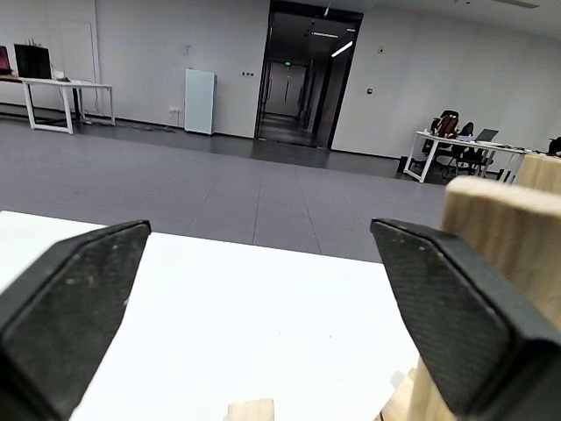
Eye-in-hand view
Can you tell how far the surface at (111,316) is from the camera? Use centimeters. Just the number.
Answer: 7.7
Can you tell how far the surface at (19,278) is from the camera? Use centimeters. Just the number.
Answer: 5.4
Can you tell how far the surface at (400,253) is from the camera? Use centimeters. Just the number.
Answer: 8.1
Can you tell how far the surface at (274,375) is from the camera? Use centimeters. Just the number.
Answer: 25.2
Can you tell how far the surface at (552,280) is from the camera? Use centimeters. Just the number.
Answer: 6.2
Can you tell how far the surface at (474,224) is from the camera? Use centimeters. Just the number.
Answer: 6.9
